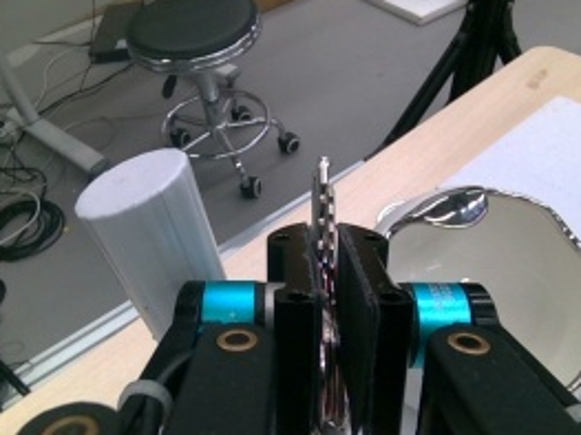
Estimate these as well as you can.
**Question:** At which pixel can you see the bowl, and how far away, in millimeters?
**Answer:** x=515, y=277, 288 millimetres

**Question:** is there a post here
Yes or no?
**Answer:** yes

